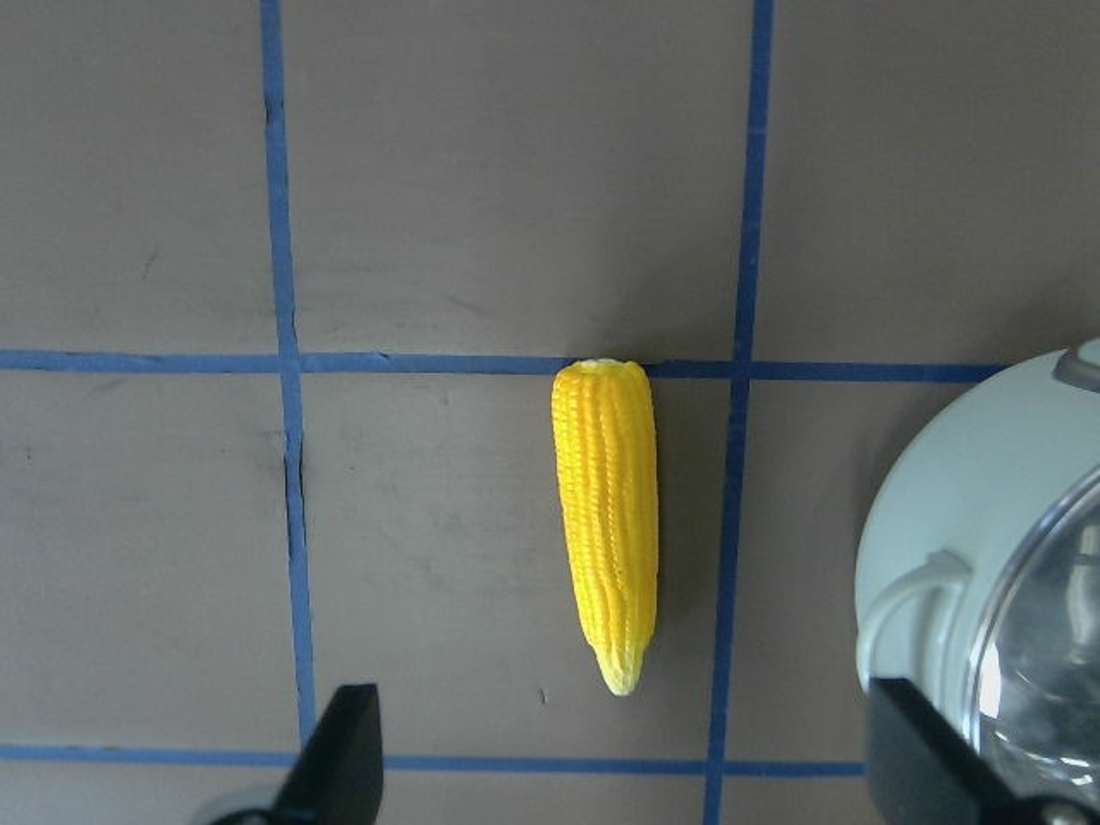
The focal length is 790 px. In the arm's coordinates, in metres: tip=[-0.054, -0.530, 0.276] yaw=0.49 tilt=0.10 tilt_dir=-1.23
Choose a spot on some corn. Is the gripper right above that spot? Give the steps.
Corn: pixel (605, 439)
Going straight down, the gripper lands at: (586, 439)
Error right in the picture ~ 0.009 m
Error up in the picture ~ 0.000 m
Picture right, in the arm's axes = (cos(yaw), sin(yaw)) = (cos(0.49), sin(0.49)) = (0.882, 0.471)
Picture up, in the arm's axes = (-sin(yaw), cos(yaw)) = (-0.471, 0.882)
Move = error right * picture right + error up * picture up = 0.009 * (0.882, 0.471) + 0.000 * (-0.471, 0.882) = (0.008, 0.004) m
New position = tip + move = (-0.054, -0.530) + (0.008, 0.004) = (-0.046, -0.526) m
Length of the move = sqrt(0.008**2 + 0.004**2) = 0.009 m
Lined up (within 0.02 m)? 0.009 < 0.02, so yes
